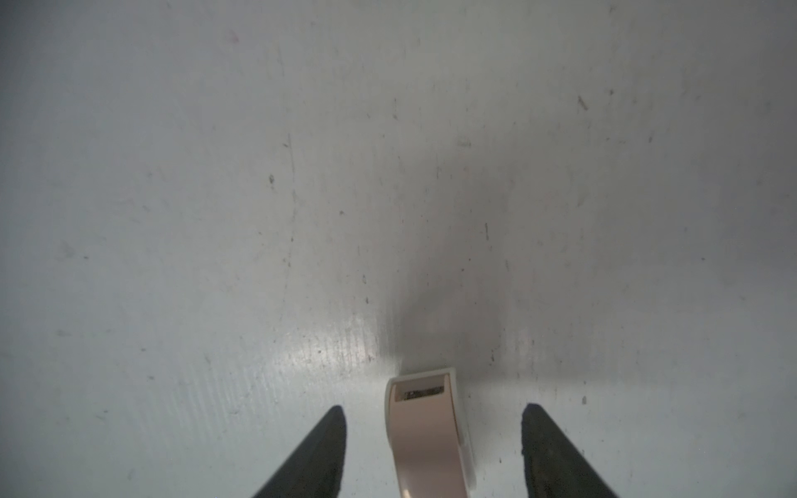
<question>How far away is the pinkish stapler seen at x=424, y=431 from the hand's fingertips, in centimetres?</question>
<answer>0.6 centimetres.</answer>
